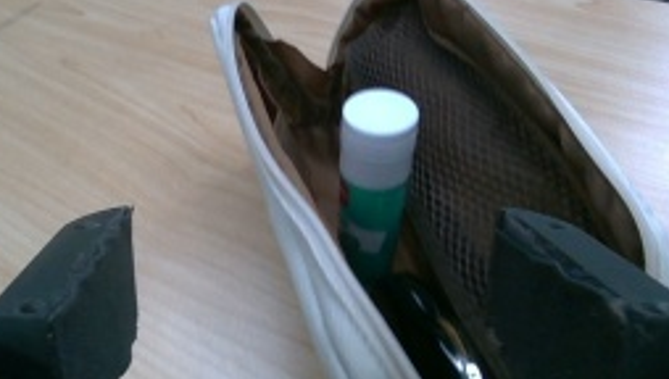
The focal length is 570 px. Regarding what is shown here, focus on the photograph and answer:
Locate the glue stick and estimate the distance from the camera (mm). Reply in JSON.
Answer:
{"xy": [375, 177], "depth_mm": 202}

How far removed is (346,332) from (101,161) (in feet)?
0.790

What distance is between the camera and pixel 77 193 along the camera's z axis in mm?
309

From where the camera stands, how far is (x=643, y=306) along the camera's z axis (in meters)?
0.072

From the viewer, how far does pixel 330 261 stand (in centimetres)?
14.6

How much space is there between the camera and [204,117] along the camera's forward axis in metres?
0.351

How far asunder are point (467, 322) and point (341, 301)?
0.073 meters

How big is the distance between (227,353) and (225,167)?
116mm

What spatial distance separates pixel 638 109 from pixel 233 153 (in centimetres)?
23.0

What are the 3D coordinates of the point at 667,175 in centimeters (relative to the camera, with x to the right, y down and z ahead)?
(16.6, -0.7, 30.9)

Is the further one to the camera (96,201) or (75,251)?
(96,201)

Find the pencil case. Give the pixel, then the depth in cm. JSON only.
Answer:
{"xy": [327, 330], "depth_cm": 14.1}

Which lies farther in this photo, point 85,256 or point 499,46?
point 499,46

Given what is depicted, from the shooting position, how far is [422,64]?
9.58 inches

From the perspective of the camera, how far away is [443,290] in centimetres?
20.8

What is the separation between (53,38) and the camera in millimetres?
422

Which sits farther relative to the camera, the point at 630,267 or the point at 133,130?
the point at 133,130

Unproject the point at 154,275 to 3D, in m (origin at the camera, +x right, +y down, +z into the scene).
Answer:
(-0.088, 0.042, 0.270)

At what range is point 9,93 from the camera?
1.231ft
